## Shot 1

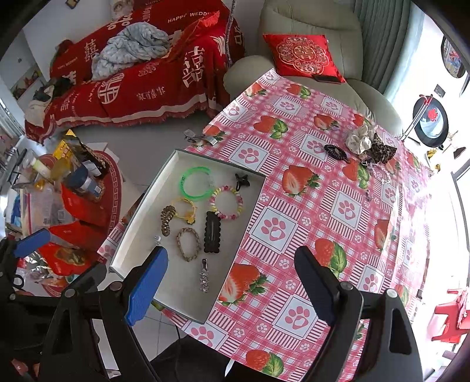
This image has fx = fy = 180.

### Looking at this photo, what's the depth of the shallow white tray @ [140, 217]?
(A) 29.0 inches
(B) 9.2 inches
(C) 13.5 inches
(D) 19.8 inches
C

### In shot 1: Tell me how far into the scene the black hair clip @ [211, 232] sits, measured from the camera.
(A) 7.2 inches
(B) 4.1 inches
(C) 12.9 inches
C

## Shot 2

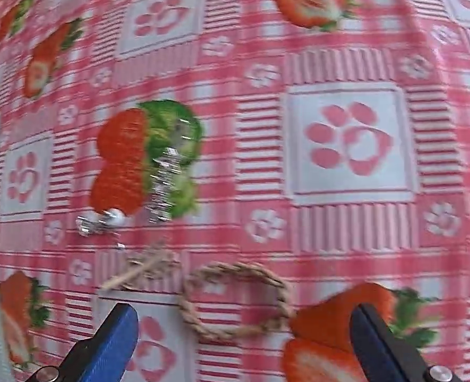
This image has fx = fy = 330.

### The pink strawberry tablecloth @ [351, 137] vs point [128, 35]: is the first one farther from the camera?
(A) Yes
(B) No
B

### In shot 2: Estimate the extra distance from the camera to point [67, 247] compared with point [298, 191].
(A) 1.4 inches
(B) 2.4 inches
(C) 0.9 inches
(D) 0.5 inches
A

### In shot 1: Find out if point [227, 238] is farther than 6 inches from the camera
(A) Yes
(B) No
A

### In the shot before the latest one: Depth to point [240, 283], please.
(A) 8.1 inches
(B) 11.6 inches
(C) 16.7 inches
B

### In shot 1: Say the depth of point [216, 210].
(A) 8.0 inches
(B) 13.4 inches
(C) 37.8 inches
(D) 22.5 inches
B

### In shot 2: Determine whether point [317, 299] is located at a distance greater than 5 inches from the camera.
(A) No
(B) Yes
B

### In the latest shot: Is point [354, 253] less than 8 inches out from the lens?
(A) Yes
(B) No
A

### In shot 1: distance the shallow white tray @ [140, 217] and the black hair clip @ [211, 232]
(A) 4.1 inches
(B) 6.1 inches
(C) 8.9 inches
B

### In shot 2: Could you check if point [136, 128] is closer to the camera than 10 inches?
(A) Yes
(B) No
A

